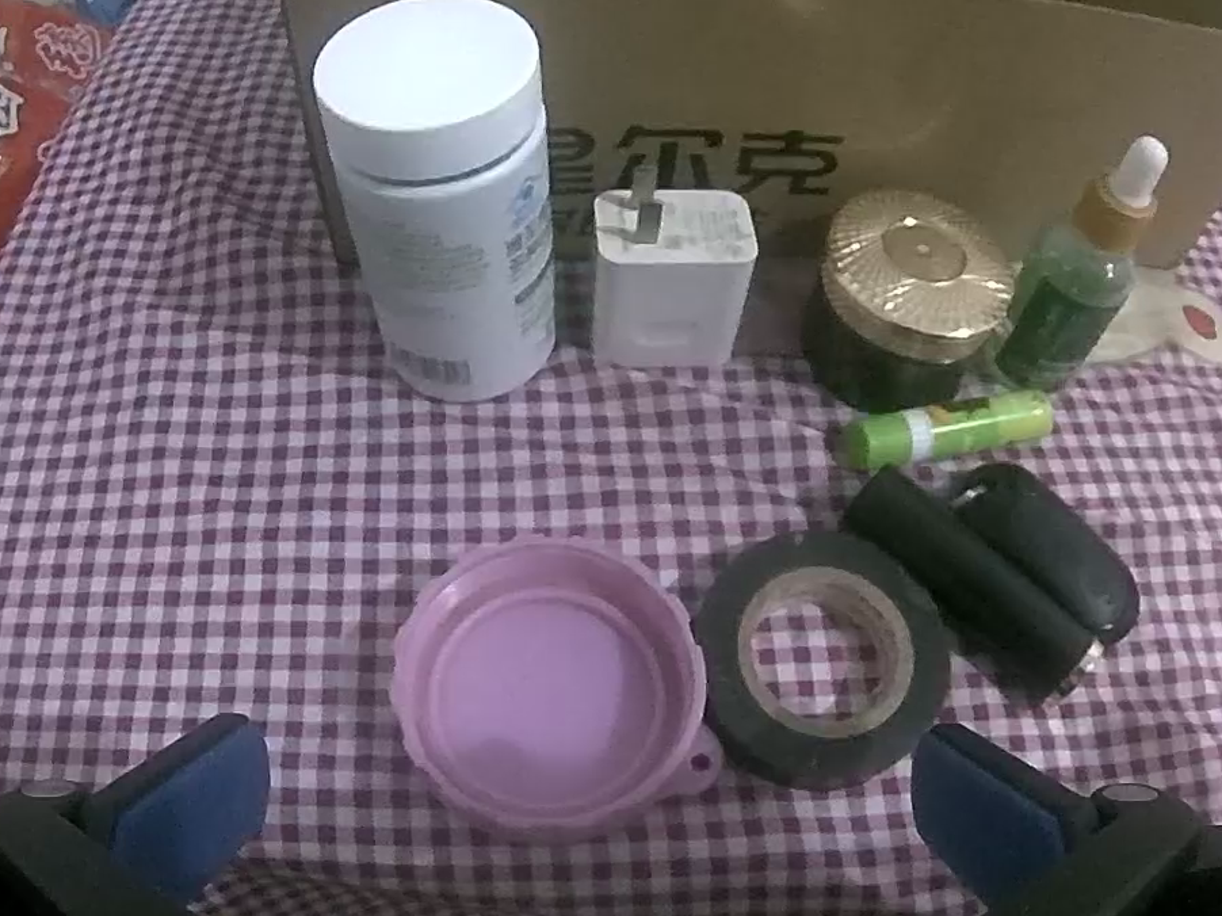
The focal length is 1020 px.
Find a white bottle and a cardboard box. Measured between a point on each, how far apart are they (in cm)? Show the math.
White bottle: pixel (424, 84), depth ≈ 20.7 cm
Cardboard box: pixel (740, 30), depth ≈ 24.2 cm
Offset in the image plane ≈ 8.1 cm
Depth offset = 24.2 − 20.7 = 3.5 cm
Distance = √(offset in the image plane² + depth offset²) = √(8.1² + 3.5²) = 8.8 cm
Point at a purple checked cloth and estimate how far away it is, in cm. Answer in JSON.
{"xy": [183, 500], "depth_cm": 27.3}
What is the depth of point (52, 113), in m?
0.710
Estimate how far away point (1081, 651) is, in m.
0.236
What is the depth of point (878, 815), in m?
0.235
